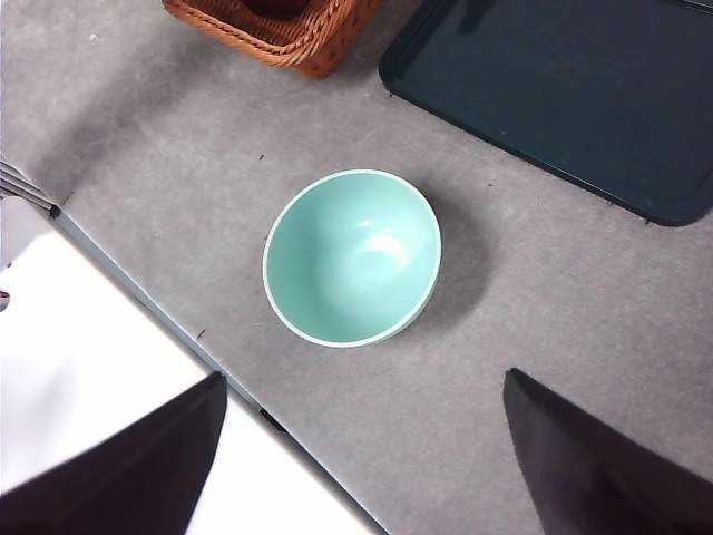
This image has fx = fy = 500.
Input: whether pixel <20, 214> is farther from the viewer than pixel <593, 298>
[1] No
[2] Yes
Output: 2
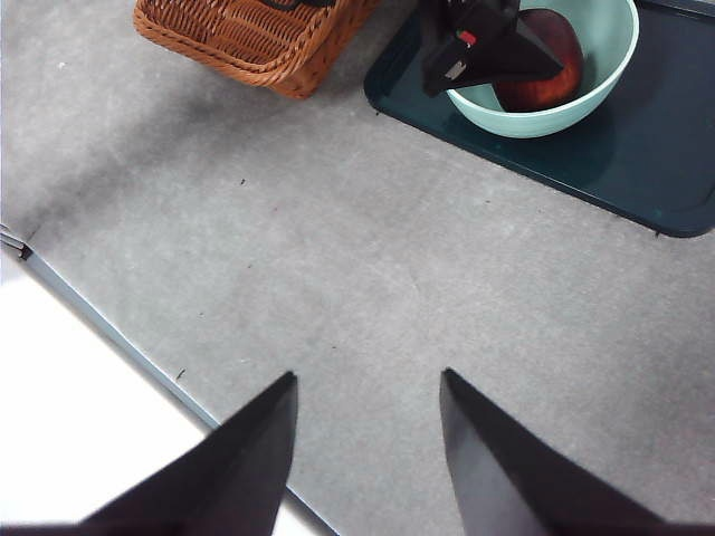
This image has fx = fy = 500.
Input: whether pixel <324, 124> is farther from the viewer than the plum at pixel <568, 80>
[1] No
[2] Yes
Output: 2
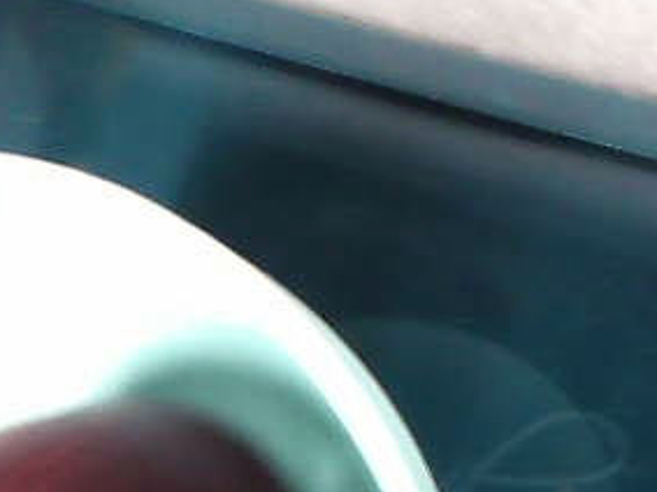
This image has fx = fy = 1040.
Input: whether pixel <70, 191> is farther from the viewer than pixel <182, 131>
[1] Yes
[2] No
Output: 2
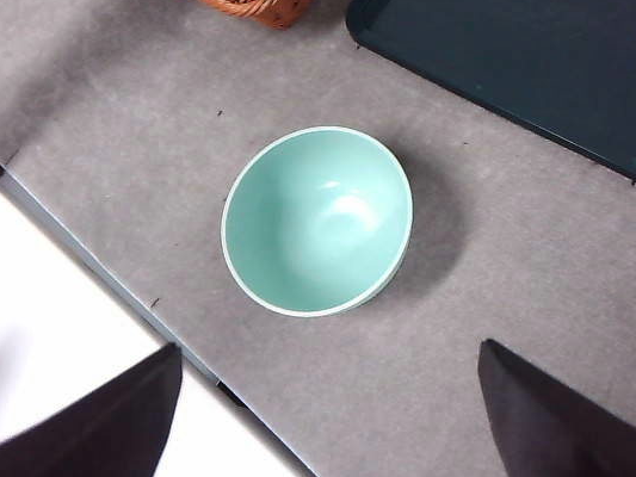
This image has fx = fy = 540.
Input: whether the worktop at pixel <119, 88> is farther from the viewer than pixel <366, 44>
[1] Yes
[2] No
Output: 1
